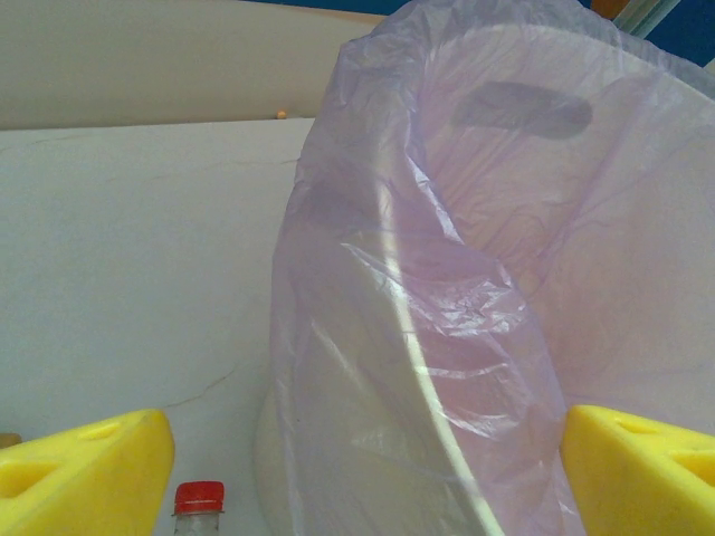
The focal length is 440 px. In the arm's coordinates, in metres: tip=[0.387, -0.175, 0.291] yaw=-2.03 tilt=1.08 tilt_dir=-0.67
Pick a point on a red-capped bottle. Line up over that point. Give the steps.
Red-capped bottle: at (199, 499)
Going straight down, the gripper lands at: (365, 430)
Offset right in the image ~ -0.022 m
Offset up in the image ~ 0.009 m (measured in the arm's xy plane; from this camera angle, the point appears below the landing spot)
Image right, in the arm's axes = (cos(yaw), sin(yaw)) = (cos(-2.03), sin(-2.03)) = (-0.443, -0.896)
Image up, in the arm's axes = (-sin(yaw), cos(yaw)) = (0.896, -0.443)
Move = offset right * image right + offset up * image up = -0.022 * (-0.443, -0.896) + 0.009 * (0.896, -0.443) = (0.018, 0.016) m
Target = tip + move = (0.387, -0.175) + (0.018, 0.016) = (0.405, -0.159) m
Length of the move = sqrt(0.018**2 + 0.016**2) = 0.024 m
Lined up before moving (within 0.02 m)? 0.024 >= 0.02, so no
